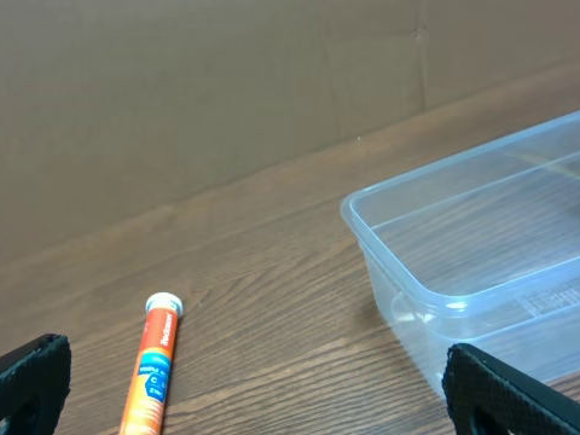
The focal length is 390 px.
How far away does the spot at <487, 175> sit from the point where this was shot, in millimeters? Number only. 311
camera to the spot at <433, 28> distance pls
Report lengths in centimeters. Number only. 60.2
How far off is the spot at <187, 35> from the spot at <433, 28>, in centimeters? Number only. 36.2
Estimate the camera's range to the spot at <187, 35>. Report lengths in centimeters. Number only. 51.2
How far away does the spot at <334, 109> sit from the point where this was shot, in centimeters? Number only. 61.6
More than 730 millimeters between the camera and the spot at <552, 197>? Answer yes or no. No.
